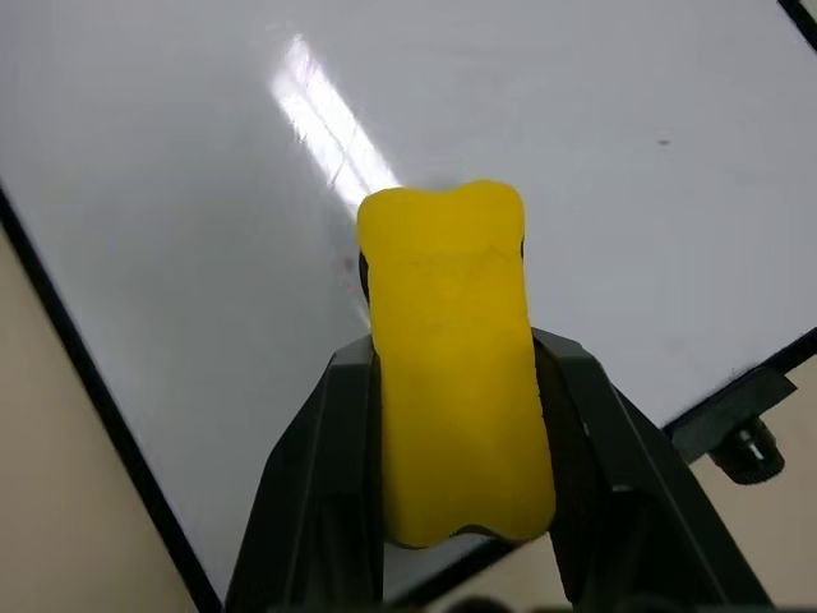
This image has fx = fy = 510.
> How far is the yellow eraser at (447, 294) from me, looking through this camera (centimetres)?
8.5 centimetres.
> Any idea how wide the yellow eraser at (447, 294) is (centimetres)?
2.5 centimetres.
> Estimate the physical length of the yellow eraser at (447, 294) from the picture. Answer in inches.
2.3 inches.
